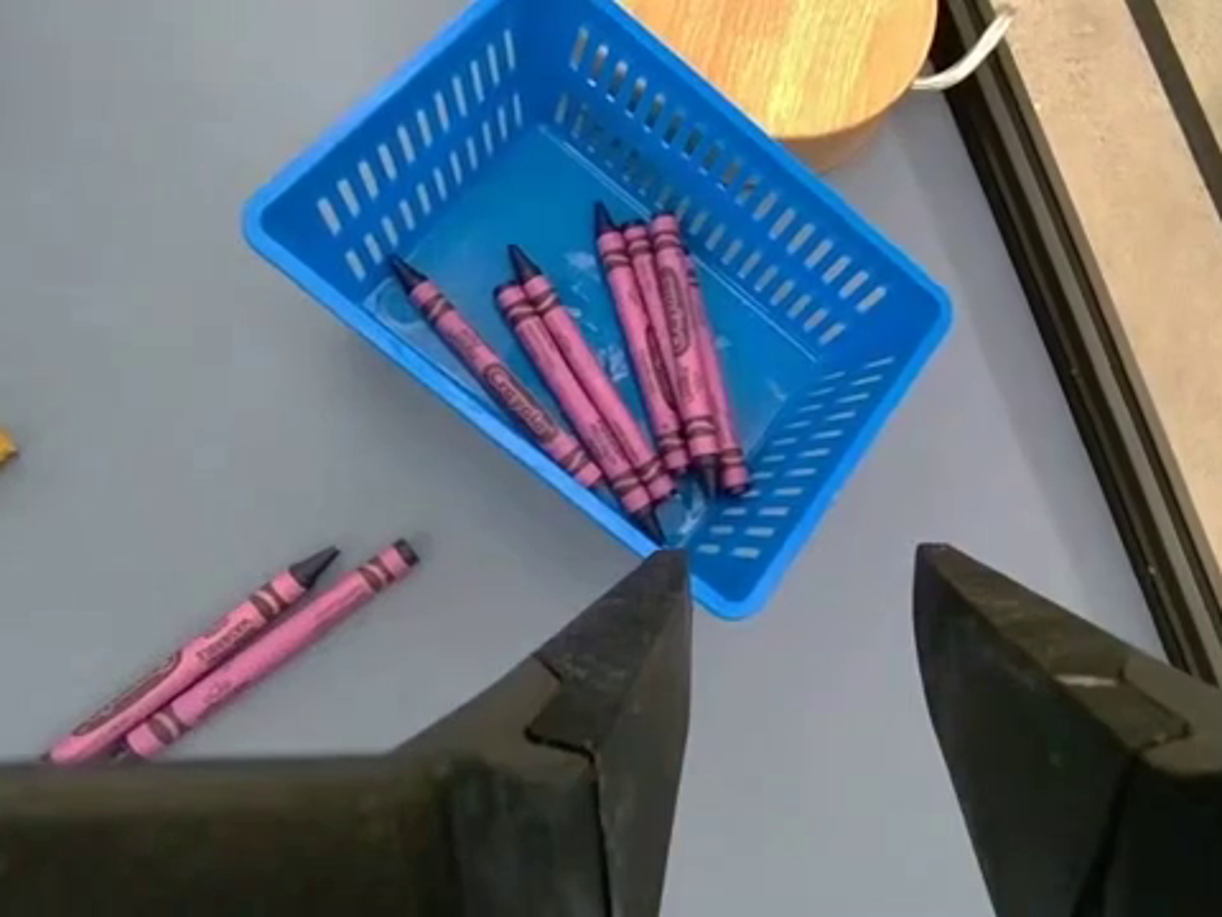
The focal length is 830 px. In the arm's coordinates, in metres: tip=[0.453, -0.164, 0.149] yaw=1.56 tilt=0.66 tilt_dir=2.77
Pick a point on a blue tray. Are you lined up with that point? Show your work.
Blue tray: pixel (838, 268)
Going straight down, the gripper lands at: (624, 634)
Gap right in the image: about 0.055 m
Gap up in the image: about 0.106 m
Image right, in the arm's axes = (cos(yaw), sin(yaw)) = (cos(1.56), sin(1.56)) = (0.011, 1.000)
Image up, in the arm's axes = (-sin(yaw), cos(yaw)) = (-1.000, 0.011)
Move = gap right * image right + gap up * image up = 0.055 * (0.011, 1.000) + 0.106 * (-1.000, 0.011) = (-0.105, 0.056) m
Goal = tip + move = (0.453, -0.164) + (-0.105, 0.056) = (0.348, -0.108) m
Length of the move = sqrt((-0.105)^2 + 0.056^2) = 0.119 m
Lined up (within 0.02 m)? 0.119 >= 0.02, so no
